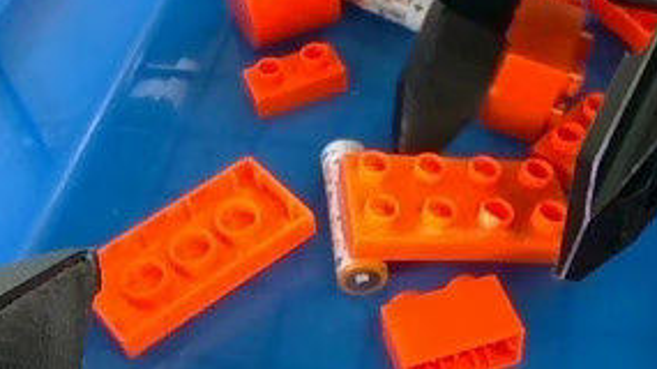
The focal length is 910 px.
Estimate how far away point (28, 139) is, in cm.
25.2
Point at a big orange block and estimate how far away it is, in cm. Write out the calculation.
Position in the image: (217, 236)
Opposite edges: (100, 314), (285, 188)
Size in pixels = sqrt((285 - 100)^2 + (314 - 188)^2) = 224 px
Physical size ≈ 5.8 cm
Depth = focal length * physical size / size in pixels = 910 * 5.8 / 224 = 23.6 cm
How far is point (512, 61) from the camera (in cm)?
25.6
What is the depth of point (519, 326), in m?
0.21
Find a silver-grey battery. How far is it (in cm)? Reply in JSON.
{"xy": [360, 275], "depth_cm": 23.2}
